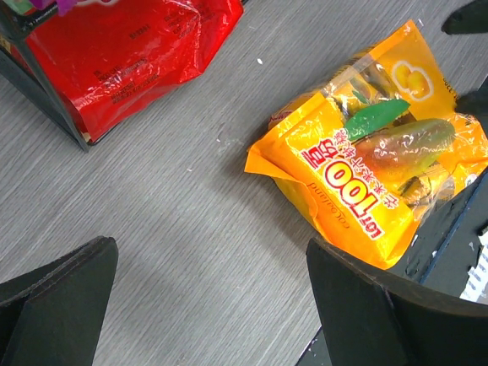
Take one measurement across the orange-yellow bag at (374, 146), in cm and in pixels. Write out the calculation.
Real span ≈ 14.5 cm
Opposite edges: (306, 218), (441, 76)
Apparent span = √((441 - 306)² + (218 - 76)²) = 196 px
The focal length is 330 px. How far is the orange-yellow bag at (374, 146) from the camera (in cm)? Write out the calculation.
Depth = focal length · real span / apparent span = 330 · 14.5 / 196 = 24.4 cm
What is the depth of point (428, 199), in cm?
24.5
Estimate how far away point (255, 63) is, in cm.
28.4
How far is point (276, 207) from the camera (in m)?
0.283
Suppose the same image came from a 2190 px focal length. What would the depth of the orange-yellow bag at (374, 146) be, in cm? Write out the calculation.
Depth = focal length · real span / apparent span = 2190 · 14.5 / 196 = 162.0 cm
